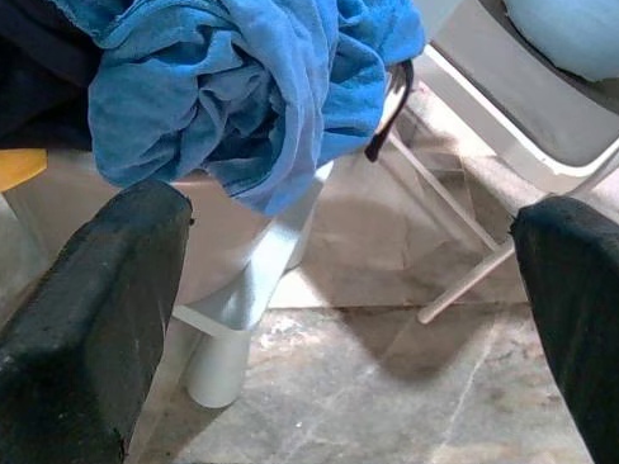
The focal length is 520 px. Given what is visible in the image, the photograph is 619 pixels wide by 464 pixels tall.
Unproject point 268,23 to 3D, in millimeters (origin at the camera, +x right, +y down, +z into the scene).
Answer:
(-18, -90, 215)

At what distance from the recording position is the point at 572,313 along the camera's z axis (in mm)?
81

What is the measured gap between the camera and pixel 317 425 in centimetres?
81.4

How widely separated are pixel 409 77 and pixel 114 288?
1.140 feet

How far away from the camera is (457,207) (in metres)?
0.887

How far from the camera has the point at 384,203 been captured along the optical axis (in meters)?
1.063

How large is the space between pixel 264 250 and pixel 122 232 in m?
0.533

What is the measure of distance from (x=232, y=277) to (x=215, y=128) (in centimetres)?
35.3

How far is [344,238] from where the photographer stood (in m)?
0.996

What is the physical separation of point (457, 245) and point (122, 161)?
915mm

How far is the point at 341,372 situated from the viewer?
866 mm

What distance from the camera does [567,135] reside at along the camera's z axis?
0.662 meters

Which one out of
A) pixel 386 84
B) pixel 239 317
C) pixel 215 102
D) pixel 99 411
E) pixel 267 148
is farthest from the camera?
pixel 239 317

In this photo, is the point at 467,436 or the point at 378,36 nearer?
the point at 378,36

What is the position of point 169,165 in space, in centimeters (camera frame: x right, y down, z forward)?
(-6.8, -3.3, 24.8)

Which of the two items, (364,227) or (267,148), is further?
(364,227)

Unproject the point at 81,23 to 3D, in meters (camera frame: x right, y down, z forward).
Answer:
(-0.093, -0.085, 0.203)

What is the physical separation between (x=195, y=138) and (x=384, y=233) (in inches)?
32.38

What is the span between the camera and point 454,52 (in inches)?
26.49

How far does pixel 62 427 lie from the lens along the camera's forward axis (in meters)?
0.065

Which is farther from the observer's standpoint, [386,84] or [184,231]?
[386,84]

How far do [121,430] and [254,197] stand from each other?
7.32 inches

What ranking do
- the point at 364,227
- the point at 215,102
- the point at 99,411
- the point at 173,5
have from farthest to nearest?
the point at 364,227
the point at 215,102
the point at 173,5
the point at 99,411
